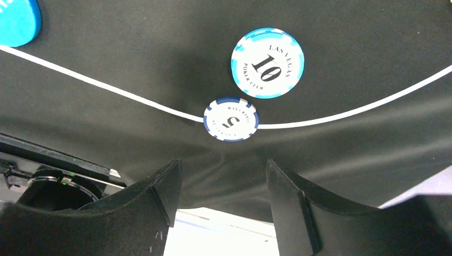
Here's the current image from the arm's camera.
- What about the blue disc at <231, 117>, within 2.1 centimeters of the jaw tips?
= No
